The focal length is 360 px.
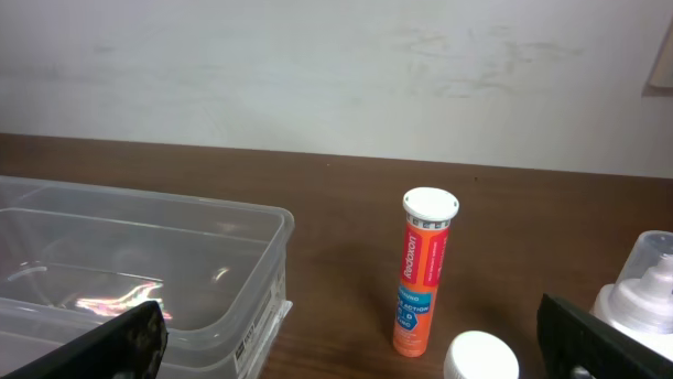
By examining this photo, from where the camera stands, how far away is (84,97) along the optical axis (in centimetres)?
65.7

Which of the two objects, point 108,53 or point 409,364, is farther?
point 108,53

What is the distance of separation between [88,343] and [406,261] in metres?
0.20

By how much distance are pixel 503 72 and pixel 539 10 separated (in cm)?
8.6

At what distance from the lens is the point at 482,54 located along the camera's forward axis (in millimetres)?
510

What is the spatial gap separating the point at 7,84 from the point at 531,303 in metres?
0.93

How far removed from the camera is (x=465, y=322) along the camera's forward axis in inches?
12.15

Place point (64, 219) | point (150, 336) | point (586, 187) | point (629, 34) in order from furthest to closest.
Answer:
point (586, 187), point (629, 34), point (64, 219), point (150, 336)

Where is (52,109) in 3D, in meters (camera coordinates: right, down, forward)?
(-0.546, -0.153, 0.681)

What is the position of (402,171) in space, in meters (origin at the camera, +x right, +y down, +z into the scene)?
(0.106, -0.029, 0.574)

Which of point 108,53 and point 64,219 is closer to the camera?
point 64,219

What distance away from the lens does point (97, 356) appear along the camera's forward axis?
66 mm

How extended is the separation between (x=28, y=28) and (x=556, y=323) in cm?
84.5

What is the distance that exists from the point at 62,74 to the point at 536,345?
81.8cm

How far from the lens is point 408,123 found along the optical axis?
22.71 inches

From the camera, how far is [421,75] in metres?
0.54

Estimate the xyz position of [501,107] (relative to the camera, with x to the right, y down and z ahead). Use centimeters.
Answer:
(25.1, -12.5, 54.0)

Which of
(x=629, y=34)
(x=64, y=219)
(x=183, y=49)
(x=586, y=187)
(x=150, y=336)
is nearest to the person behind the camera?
(x=150, y=336)

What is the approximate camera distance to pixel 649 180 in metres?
0.55

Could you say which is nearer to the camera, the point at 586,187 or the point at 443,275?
the point at 443,275

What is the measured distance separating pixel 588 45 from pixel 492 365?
512 mm

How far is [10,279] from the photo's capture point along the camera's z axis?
1.161 ft

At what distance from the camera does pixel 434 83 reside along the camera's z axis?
0.54m
